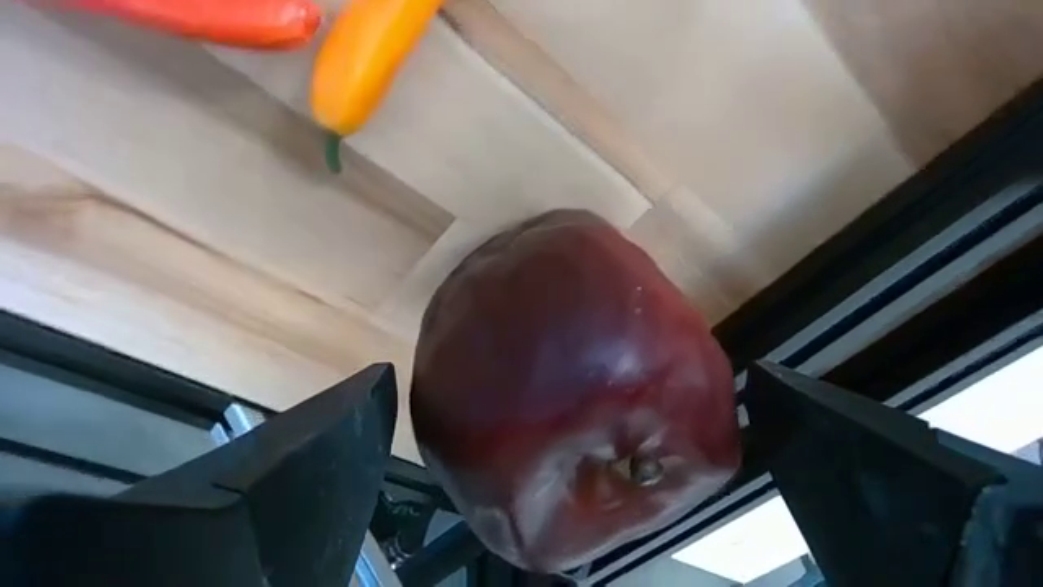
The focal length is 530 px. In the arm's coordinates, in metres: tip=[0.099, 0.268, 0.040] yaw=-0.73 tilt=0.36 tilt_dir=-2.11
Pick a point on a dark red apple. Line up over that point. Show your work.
Dark red apple: at (569, 406)
Going straight down, the gripper lands at: (583, 385)
Offset right in the picture ≈ -0.006 m
Offset up in the picture ≈ 0.011 m (measured in the arm's xy plane; from this camera angle, the point appears below the landing spot)
Picture right, in the arm's axes = (cos(yaw), sin(yaw)) = (cos(-0.73), sin(-0.73)) = (0.745, -0.667)
Picture up, in the arm's axes = (-sin(yaw), cos(yaw)) = (0.667, 0.745)
Move = offset right × picture right + offset up × picture up = -0.006 × (0.745, -0.667) + 0.011 × (0.667, 0.745) = (0.003, 0.012) m
New position = tip + move = (0.099, 0.268) + (0.003, 0.012) = (0.102, 0.280) m
Length of the move = √(0.003² + 0.012²) = 0.012 m
Lined up to begin with (within 0.02 m)? 0.012 < 0.02, so yes
